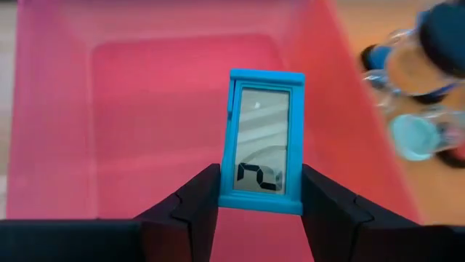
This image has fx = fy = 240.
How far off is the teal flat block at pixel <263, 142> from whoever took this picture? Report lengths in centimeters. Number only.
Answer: 10.0
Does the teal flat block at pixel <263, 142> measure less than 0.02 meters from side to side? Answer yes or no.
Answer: No.
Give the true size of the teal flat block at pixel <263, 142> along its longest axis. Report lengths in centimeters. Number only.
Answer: 5.9
